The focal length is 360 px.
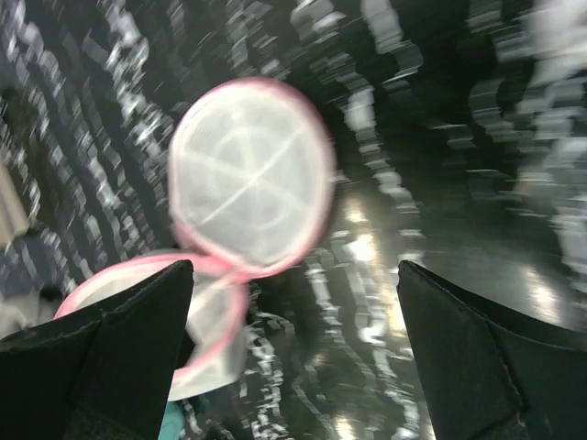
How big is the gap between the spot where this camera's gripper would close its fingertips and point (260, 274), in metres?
0.16

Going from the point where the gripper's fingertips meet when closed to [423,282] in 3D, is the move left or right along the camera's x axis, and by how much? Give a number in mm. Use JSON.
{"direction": "right", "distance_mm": 44}

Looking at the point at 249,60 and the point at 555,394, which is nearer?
the point at 555,394

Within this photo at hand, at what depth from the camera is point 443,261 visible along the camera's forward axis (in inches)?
10.47

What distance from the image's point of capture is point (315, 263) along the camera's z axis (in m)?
0.32

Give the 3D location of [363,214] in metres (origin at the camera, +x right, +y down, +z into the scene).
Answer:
(0.053, -0.007, 0.285)

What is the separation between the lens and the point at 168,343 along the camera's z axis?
122mm

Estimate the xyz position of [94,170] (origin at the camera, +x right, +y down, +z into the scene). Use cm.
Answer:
(-24.1, -6.4, 42.3)

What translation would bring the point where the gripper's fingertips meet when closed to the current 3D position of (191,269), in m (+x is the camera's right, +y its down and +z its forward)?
(-0.044, 0.000, 0.004)

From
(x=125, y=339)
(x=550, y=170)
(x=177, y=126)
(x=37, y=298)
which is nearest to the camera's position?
(x=125, y=339)

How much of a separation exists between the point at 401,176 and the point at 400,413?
211mm

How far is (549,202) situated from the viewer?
0.23 metres

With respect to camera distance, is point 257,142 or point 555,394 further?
point 257,142

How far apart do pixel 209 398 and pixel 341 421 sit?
174 millimetres

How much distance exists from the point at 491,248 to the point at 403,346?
4.32 inches

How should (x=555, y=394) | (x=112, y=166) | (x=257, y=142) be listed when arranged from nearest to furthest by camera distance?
(x=555, y=394)
(x=257, y=142)
(x=112, y=166)

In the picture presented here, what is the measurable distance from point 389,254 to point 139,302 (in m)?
0.22

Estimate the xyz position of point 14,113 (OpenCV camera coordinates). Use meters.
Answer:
(-0.374, -0.146, 0.470)

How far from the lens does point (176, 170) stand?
1.080 ft

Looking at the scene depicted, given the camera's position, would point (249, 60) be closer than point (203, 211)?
Yes

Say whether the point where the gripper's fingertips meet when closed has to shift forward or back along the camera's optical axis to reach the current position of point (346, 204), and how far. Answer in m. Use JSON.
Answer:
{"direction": "forward", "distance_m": 0.140}

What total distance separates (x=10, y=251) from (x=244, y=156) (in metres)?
0.50

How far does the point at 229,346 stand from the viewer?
1.017 ft

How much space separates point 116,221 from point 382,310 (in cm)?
32.5

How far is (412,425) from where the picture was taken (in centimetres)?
31.5

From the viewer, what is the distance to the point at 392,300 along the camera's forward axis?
0.29 m

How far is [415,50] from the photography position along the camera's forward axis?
0.24m
